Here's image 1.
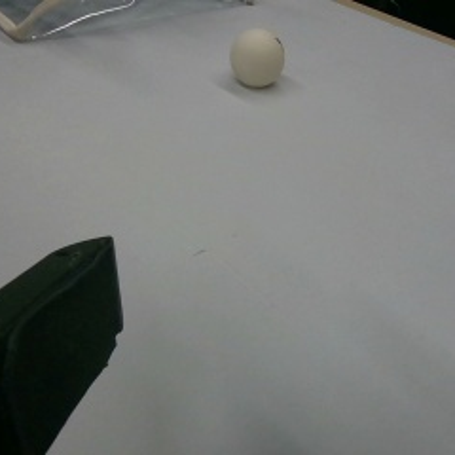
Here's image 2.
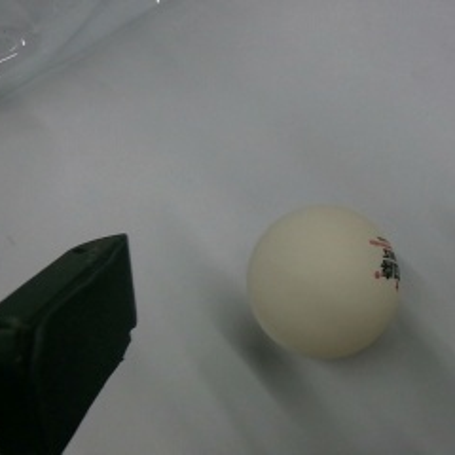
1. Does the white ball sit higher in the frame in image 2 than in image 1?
no
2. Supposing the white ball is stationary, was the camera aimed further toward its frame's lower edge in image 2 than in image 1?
no
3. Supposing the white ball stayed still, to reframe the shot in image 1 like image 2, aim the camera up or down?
up
